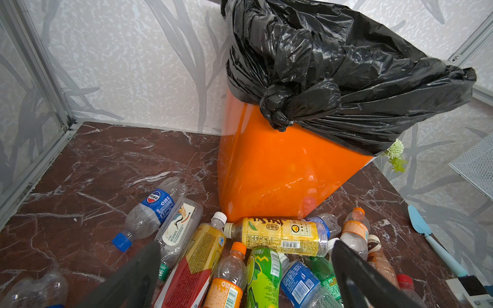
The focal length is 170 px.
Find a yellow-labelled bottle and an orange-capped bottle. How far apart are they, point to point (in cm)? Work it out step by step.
Yellow-labelled bottle: at (280, 234), depth ≈ 35.1 cm
Orange-capped bottle: at (229, 277), depth ≈ 29.6 cm
Difference in the image plane ≈ 10.8 cm
Depth difference = 35.1 − 29.6 = 5.5 cm
Total distance = √(difference in the image plane² + depth difference²) = √(10.8² + 5.5²) = 12.1 cm
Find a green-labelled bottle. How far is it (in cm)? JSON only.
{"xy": [262, 277], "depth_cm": 30.4}
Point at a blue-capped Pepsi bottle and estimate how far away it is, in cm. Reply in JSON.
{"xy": [149, 210], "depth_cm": 33.7}
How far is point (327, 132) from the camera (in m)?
0.218
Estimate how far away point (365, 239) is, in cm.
42.4
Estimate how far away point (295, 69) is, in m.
0.150
